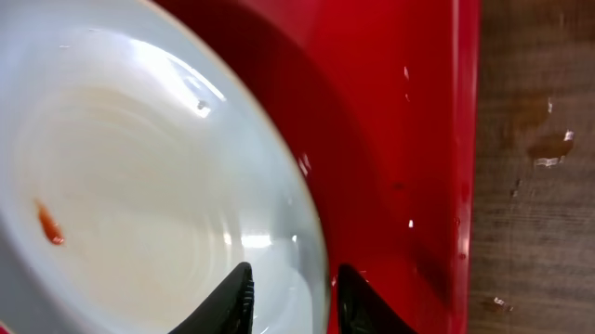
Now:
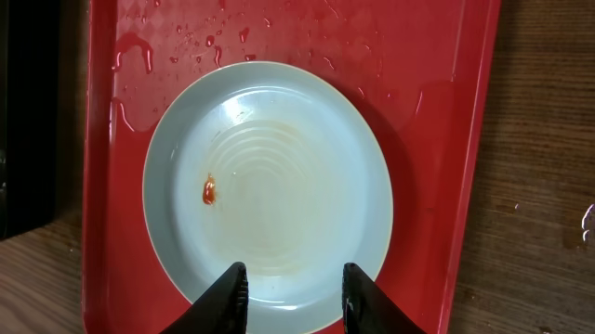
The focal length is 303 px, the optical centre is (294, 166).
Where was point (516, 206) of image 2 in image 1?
[569, 141]
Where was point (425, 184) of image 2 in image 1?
[378, 138]
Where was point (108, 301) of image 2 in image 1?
out of view
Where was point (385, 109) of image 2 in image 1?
[262, 0]
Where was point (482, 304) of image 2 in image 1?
[516, 317]
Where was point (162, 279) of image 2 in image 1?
out of view
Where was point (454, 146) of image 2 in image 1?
[420, 44]
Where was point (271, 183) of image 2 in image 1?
[124, 194]
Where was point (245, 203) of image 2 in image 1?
[105, 232]
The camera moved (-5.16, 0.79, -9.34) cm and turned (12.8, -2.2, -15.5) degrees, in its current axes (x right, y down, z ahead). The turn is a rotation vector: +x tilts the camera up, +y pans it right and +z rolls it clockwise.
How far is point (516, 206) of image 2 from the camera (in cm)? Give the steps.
In image 1: (569, 141)
Lens distortion: small
Corrected for the turn = (569, 141) rotated by (-12.8, 2.2, 15.5) degrees = (588, 291)
Shift in y = 291 - 206 = 85 px
Pixels from centre = 291 - 166 = 125 px
Depth = (focal length × move down - pixels from centre × move ahead) / shift = (303 × 0.79 - 125 × (-9.34)) / 85 = (239.37 - (-1167.5)) / 85 = 1406.87 / 85 = 16.6 cm
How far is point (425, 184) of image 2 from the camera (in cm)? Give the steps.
In image 1: (378, 138)
Lens distortion: small
Corrected for the turn = (378, 138) rotated by (-12.8, 2.2, 15.5) degrees = (387, 231)
Shift in y = 231 - 184 = 47 px
Pixels from centre = 231 - 166 = 65 px
Depth = (focal length × move down - pixels from centre × move ahead) / shift = (303 × 0.79 - 65 × (-9.34)) / 47 = (239.37 - (-607.1)) / 47 = 846.47 / 47 = 18.0 cm
